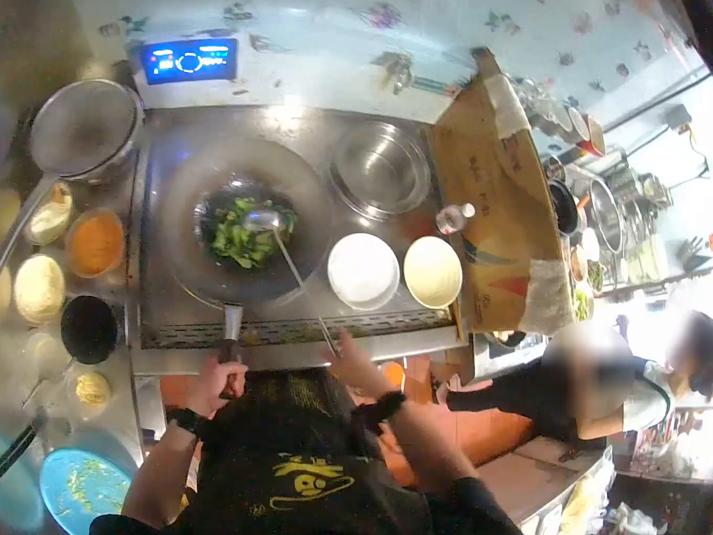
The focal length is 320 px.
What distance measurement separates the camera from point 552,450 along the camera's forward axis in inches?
57.62

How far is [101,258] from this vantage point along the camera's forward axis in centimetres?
59.7

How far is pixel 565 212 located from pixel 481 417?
137.3cm

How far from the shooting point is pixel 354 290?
84.3 centimetres

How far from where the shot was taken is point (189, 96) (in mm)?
723

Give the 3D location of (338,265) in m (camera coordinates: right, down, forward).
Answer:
(-0.047, -0.004, 0.835)

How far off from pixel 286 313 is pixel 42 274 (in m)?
0.654

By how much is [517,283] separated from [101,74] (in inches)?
52.03

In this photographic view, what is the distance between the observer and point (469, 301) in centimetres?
94.6

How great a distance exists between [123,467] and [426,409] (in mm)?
1632

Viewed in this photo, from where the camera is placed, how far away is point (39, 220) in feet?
1.723

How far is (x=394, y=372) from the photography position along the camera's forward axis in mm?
1173

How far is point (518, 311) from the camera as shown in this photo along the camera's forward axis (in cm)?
90.3

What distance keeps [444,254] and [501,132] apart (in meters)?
0.392

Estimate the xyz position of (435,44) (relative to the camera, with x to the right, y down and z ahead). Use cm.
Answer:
(24.9, -60.9, 71.3)

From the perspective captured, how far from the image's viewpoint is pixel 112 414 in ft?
1.768

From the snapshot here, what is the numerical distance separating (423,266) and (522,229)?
0.311 m

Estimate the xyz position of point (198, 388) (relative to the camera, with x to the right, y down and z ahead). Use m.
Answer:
(-0.282, 0.224, 0.507)
